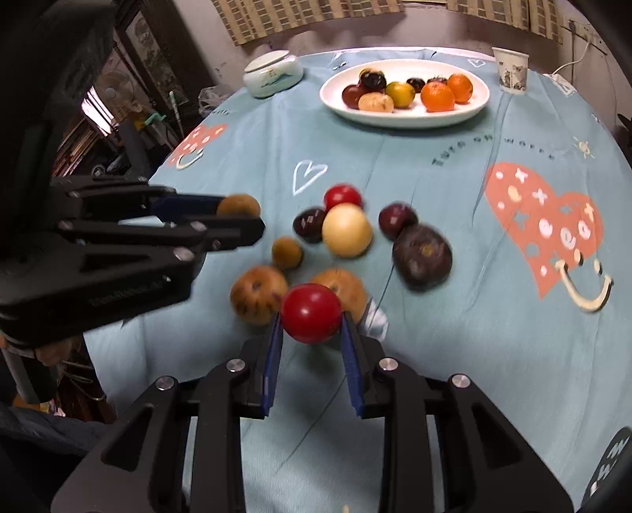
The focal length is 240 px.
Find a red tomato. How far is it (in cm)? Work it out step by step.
Pixel: (310, 309)
Edges: (280, 313), (341, 313)
Size in the image = 341 - 280 = 61 px
Actual size ≈ 2.9 cm
Distance = focal length * actual size / size in the image = 240 * 2.9 / 61 = 11.4 cm
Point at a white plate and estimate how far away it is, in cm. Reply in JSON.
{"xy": [400, 70], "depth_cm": 31.7}
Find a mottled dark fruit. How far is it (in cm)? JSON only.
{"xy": [422, 255], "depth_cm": 15.1}
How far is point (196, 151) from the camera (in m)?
0.39
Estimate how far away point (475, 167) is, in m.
0.19
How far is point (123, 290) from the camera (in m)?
0.05
